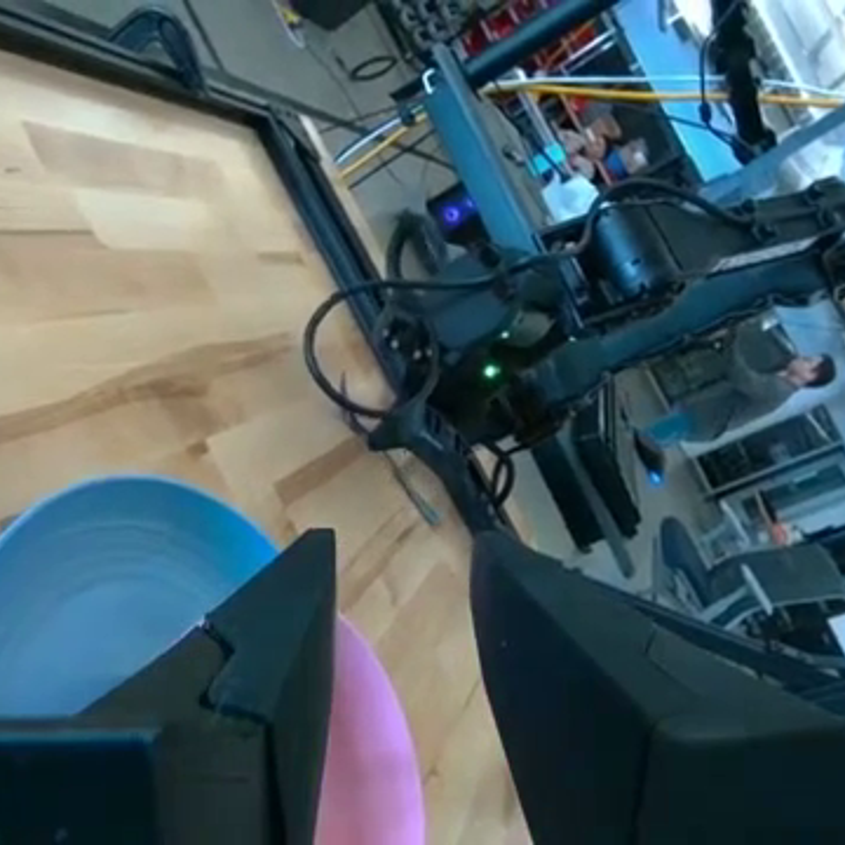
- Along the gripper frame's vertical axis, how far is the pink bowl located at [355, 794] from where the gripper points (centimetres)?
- 30.0 cm down
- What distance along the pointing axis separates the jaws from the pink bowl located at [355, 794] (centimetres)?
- 25.2 cm
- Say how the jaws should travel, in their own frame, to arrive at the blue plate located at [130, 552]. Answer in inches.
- 4.6 in to the left, then 5.3 in down, then 9.6 in forward
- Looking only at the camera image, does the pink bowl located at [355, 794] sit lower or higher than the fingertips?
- lower
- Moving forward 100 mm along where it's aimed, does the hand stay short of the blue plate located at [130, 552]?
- yes
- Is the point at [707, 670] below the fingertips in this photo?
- yes
